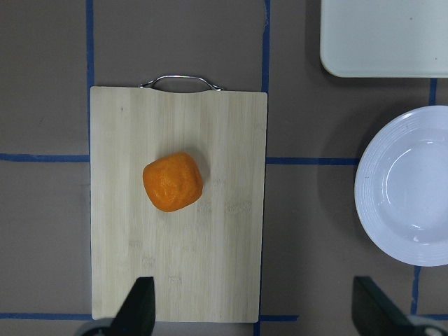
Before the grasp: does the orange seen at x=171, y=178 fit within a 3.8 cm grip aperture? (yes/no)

No.

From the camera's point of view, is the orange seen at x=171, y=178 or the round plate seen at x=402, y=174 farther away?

The round plate.

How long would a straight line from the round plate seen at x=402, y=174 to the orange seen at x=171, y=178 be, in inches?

Around 12.9 in.

